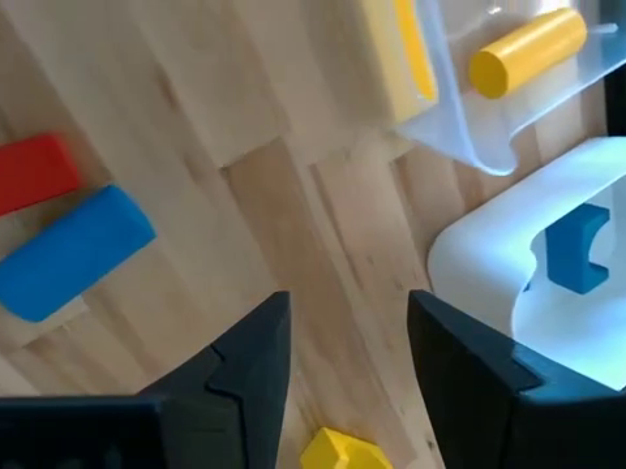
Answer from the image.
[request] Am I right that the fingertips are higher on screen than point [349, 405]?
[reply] Yes.
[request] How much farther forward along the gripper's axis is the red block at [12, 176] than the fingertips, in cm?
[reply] Roughly 7.1 cm.
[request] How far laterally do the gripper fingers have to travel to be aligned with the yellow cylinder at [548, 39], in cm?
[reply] Right 12.3 cm.
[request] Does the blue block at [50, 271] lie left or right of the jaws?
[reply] Left.
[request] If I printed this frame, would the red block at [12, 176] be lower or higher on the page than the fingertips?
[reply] Higher.
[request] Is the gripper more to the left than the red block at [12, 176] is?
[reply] No.
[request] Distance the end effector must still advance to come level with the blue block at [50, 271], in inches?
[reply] Roughly 2.4 in.
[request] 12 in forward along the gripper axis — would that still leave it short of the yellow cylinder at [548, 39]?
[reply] No.
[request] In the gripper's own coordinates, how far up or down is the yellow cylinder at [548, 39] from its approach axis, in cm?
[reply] Up 7.7 cm.
